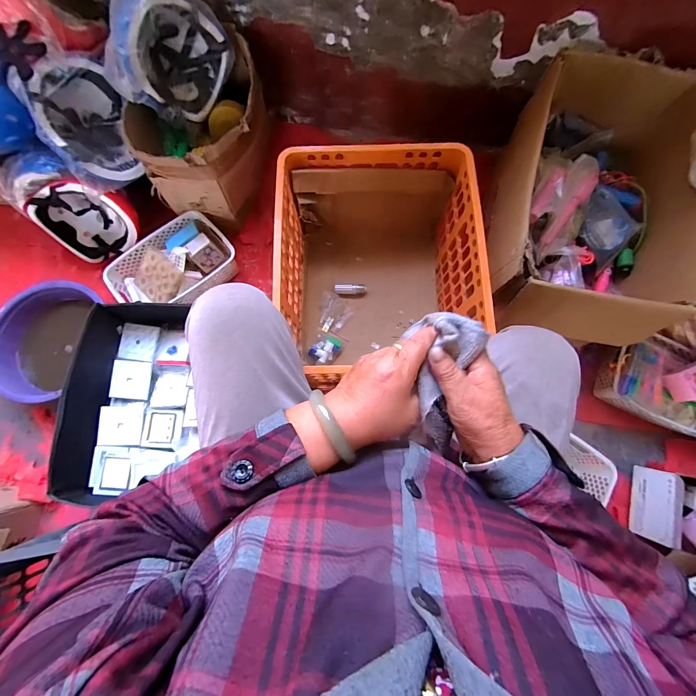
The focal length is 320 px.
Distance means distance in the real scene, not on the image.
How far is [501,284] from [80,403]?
90.2 centimetres

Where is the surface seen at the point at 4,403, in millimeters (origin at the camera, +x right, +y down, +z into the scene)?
(-899, 144, 845)

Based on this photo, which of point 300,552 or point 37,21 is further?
point 37,21

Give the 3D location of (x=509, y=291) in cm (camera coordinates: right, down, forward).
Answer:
(31.0, -11.0, 62.3)

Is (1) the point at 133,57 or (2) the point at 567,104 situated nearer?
(1) the point at 133,57

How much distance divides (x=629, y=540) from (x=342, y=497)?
0.231 metres

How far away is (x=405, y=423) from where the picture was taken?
0.291 meters

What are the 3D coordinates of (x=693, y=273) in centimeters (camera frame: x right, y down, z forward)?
(65.5, -14.3, 61.6)

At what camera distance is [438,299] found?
2.818ft

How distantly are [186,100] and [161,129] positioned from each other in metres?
0.091

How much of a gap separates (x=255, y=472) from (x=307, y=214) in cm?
71.5

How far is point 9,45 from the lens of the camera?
0.617 metres

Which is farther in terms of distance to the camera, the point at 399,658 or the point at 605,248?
the point at 605,248

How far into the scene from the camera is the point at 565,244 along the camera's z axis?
0.724 m

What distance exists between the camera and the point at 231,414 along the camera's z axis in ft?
1.279

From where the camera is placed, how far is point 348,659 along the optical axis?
153 mm

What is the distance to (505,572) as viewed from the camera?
0.205 meters

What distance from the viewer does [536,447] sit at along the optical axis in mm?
283

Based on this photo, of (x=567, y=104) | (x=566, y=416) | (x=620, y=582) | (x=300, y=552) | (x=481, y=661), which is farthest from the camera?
(x=567, y=104)

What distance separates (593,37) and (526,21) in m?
0.161

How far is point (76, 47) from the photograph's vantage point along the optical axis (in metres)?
0.664

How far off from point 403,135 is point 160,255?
818mm

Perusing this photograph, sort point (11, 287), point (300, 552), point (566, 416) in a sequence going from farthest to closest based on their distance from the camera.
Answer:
point (11, 287) → point (566, 416) → point (300, 552)
